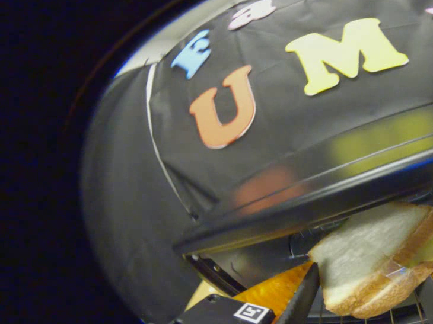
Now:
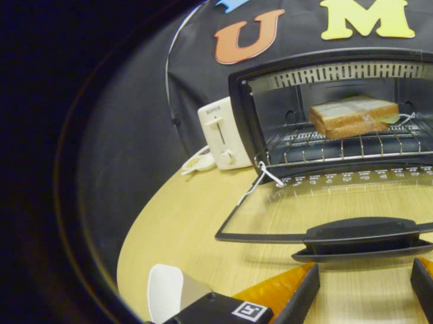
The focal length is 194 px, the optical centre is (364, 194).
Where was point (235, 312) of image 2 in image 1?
on the gripper
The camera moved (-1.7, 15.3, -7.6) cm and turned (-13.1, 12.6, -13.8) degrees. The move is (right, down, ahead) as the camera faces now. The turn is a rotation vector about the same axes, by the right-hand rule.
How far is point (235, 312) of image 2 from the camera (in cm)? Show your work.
Match in image 1: it moves with the camera, so can't triangulate
Depth ≈ 5.6 cm
